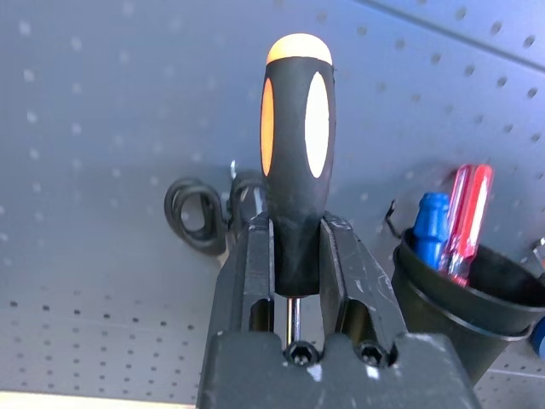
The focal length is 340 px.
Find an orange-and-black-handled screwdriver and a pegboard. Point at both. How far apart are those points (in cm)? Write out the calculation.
Orange-and-black-handled screwdriver: pixel (298, 102), depth ≈ 10.4 cm
Pegboard: pixel (131, 95), depth ≈ 19.3 cm
Difference across the image ≈ 9.4 cm
Depth difference = 19.3 - 10.4 = 8.9 cm
Distance = √(difference across the image² + depth difference²) = √(9.4² + 8.9²) = 12.9 cm
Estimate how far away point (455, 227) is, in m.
0.22
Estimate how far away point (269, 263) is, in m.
0.09
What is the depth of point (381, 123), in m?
0.21
